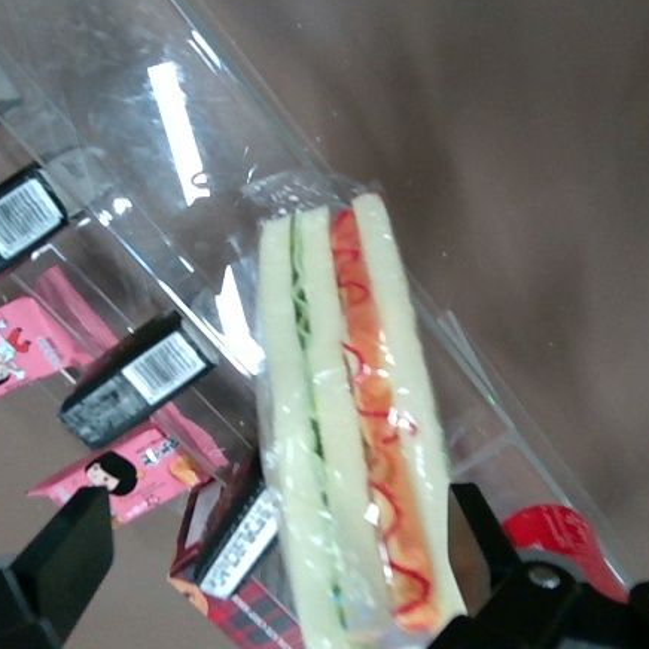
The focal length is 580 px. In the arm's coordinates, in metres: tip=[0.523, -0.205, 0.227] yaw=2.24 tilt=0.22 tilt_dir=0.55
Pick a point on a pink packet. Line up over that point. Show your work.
Pink packet: pixel (14, 344)
Spot straight below the gripper: (290, 445)
Offset right in the image ≈ -0.171 m
Offset up in the image ≈ -0.033 m (measured parallel to the ground, though from here the point appears above the landing spot)
Image right, in the arm's axes = (cos(yaw), sin(yaw)) = (cos(2.24), sin(2.24)) = (-0.620, 0.784)
Image up, in the arm's axes = (-sin(yaw), cos(yaw)) = (-0.784, -0.620)
Move = offset right × image right + offset up × image up = -0.171 × (-0.620, 0.784) + (-0.033) × (-0.784, -0.620) = (0.132, -0.114) m
New position = tip + move = (0.523, -0.205) + (0.132, -0.114) = (0.655, -0.319) m
Length of the move = √(0.132² + (-0.114)²) = 0.174 m
Lined up before the move (within 0.02 m)? 0.174 ≥ 0.02, so no
